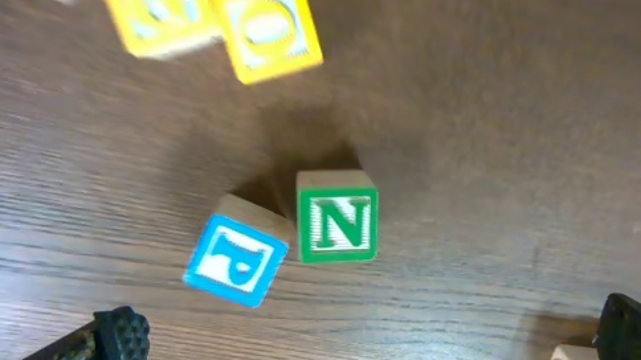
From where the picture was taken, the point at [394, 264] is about 20.4 cm away.
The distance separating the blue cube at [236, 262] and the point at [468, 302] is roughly 11.9 cm.
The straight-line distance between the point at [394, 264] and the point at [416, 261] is 1.1 cm.
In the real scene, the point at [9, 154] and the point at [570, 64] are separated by 24.2 cm, point to point.
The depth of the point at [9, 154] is 18.3 cm.
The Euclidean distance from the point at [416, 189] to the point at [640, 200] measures 11.9 cm.
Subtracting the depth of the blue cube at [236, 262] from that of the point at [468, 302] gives 4.4 cm.
